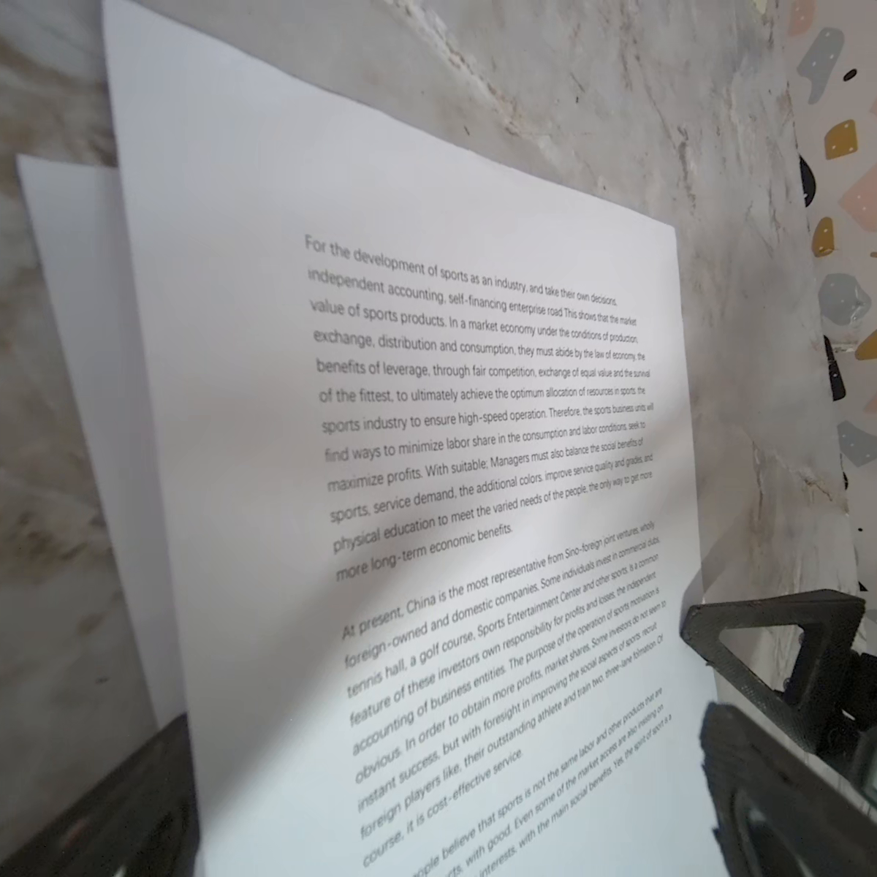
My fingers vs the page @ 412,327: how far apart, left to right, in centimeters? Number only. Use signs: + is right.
-1.0
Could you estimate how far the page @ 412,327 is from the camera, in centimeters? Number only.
13.0
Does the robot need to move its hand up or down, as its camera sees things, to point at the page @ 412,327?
up
